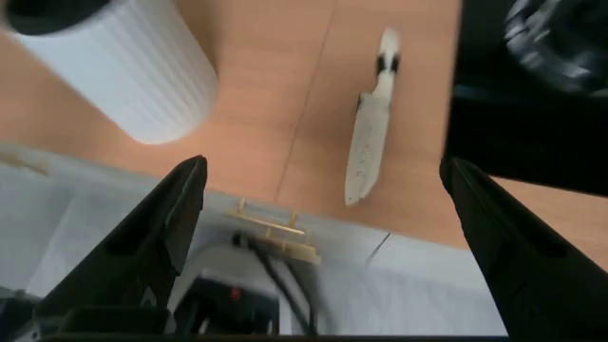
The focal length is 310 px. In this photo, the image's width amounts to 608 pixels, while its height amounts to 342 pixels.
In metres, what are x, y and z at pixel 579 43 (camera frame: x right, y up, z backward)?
(0.365, 0.165, -0.408)

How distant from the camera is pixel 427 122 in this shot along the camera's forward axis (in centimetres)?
40.8

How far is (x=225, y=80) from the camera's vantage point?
46.6cm

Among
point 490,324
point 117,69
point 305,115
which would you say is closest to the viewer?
point 117,69

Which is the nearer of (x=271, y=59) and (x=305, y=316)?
(x=271, y=59)

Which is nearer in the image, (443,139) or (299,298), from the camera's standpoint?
(443,139)

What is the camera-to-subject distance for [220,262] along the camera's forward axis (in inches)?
45.71

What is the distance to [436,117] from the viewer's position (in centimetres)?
40.8

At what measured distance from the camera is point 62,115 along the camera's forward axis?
47.9 centimetres

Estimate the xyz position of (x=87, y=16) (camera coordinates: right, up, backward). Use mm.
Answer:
(-191, 135, -273)

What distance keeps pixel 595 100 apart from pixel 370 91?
27.9 centimetres

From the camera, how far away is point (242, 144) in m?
0.426

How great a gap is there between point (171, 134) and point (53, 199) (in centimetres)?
116.0

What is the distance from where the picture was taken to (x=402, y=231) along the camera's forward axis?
1.221 ft

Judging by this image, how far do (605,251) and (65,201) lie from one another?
162.9cm

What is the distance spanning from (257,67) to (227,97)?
0.065m

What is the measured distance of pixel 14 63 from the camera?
531 mm

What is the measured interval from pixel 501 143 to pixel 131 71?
0.441 metres

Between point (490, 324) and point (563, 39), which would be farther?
point (490, 324)

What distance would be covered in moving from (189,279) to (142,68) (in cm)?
99.7

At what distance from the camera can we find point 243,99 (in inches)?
17.77

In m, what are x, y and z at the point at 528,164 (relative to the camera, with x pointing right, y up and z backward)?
(0.275, 0.004, -0.375)

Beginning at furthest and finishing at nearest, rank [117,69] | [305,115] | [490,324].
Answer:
[490,324] → [305,115] → [117,69]
